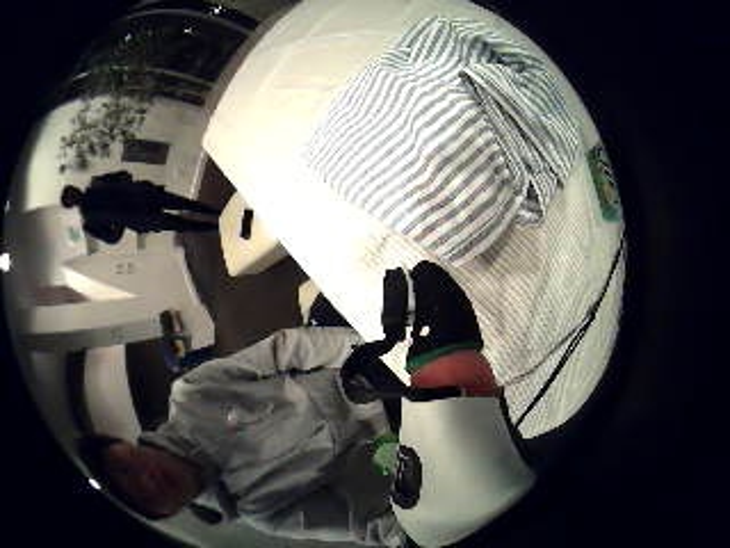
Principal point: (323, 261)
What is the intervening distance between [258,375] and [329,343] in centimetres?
19.0

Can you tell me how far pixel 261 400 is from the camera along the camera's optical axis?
28.7 centimetres

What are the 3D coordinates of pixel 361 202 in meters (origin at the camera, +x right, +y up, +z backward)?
(0.041, 0.065, -0.183)

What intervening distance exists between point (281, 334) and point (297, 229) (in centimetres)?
30.4

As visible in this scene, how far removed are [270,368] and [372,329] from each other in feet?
1.038

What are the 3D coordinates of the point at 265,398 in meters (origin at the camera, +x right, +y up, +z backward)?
(-0.120, -0.284, -0.296)

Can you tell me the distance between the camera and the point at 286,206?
0.265 m

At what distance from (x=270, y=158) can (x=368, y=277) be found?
26.3 centimetres

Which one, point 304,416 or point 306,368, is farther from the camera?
point 306,368

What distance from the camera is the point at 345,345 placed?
15.76 inches

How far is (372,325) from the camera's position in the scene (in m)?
0.198

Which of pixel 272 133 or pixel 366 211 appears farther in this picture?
pixel 272 133

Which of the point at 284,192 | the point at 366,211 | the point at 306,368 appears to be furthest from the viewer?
the point at 306,368

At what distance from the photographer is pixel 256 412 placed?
0.259 metres

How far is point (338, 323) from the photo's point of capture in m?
0.484

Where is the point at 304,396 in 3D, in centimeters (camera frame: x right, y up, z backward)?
(-4.2, -29.2, -32.2)

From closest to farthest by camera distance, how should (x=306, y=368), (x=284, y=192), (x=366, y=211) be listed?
(x=366, y=211) → (x=284, y=192) → (x=306, y=368)

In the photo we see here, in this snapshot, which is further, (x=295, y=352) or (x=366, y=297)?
(x=295, y=352)

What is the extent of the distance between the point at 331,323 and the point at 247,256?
625 mm

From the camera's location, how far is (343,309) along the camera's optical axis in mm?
221

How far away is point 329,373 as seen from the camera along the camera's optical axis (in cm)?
39.1

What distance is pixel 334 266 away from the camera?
22.3cm

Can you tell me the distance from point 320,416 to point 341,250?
0.335 m
